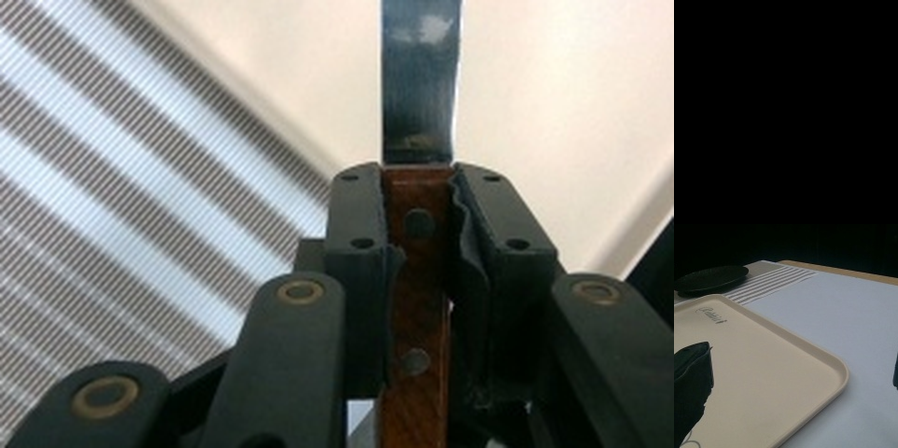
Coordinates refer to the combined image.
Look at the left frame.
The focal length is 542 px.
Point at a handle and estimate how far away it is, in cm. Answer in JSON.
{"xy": [416, 387], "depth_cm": 10.3}
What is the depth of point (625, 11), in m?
0.208
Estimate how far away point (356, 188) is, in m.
0.095
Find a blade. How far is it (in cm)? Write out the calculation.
Location: (424, 50)
Edges: (381, 50), (458, 50)
Size in pixels = 458 - 381 = 77 px
Actual size ≈ 1.3 cm
Distance = focal length * actual size / size in pixels = 542 * 1.3 / 77 = 9.2 cm
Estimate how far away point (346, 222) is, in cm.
8.5
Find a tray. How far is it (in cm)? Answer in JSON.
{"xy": [625, 88], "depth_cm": 21.1}
